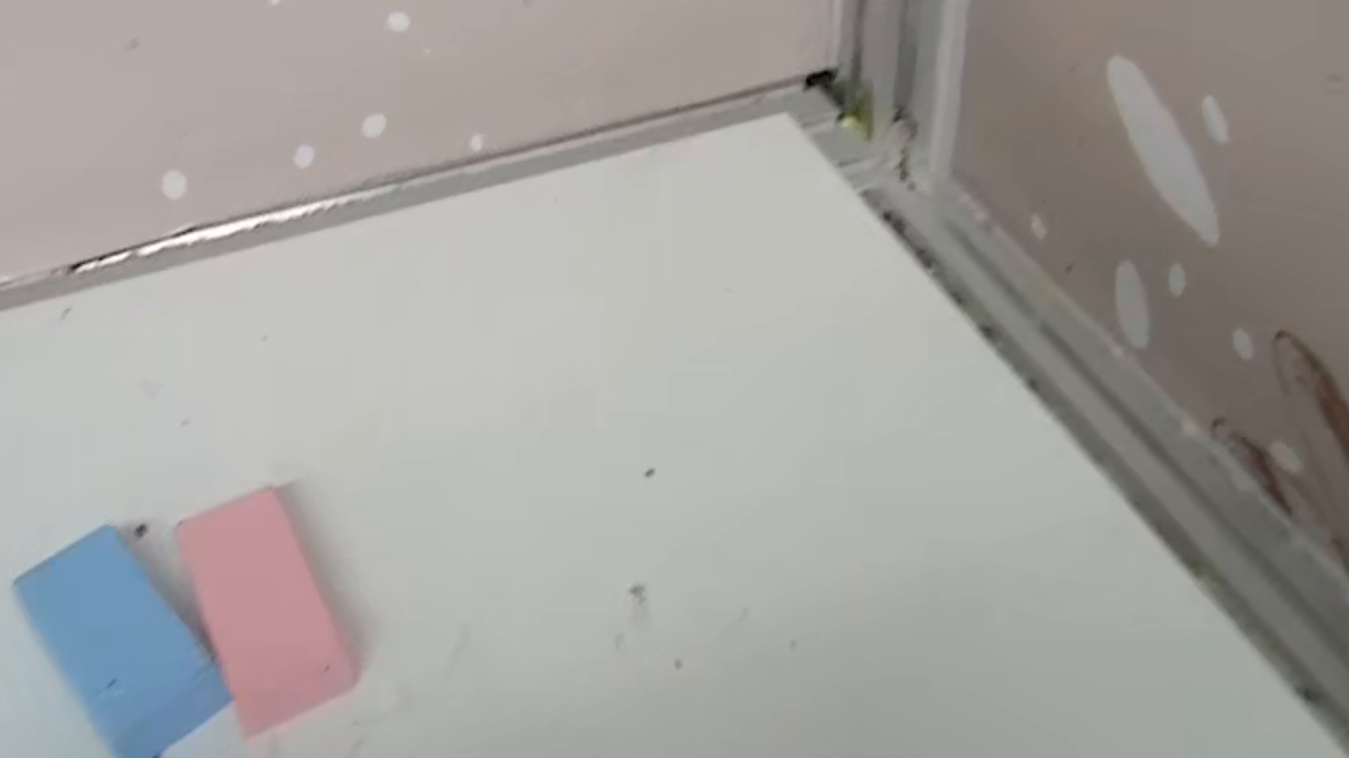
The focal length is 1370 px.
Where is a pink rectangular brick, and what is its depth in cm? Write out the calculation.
Position in the image: (275, 637)
Endpoints: (217, 506), (306, 709)
Size in pixels = √((306 − 217)² + (709 − 506)²) = 222 px
Real size ≈ 6.0 cm
Distance = focal length × real size / size in pixels = 1370 × 6.0 / 222 = 37.0 cm
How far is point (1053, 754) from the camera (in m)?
0.318
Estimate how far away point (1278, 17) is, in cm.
37.2
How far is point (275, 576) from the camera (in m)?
0.357
